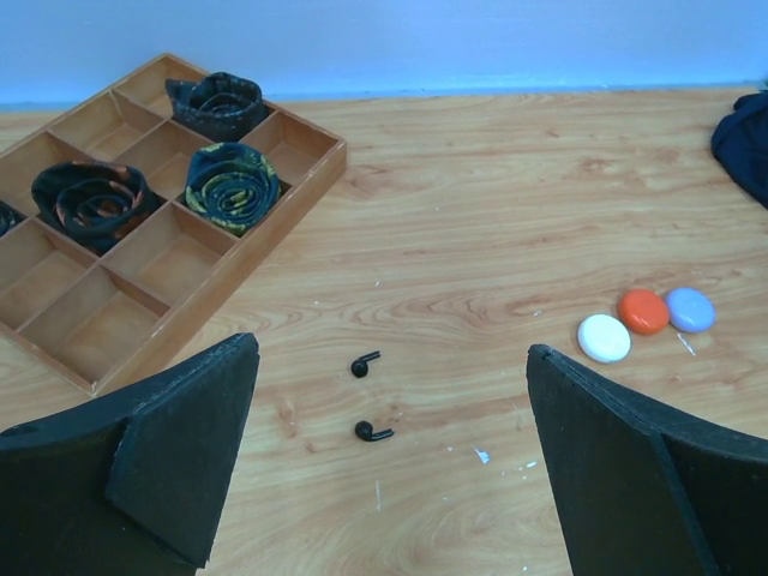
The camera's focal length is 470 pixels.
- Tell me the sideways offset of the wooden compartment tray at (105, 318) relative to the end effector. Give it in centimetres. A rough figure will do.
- Should be 26 centimetres left.
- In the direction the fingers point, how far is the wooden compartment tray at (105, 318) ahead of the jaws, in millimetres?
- Close to 164 millimetres.
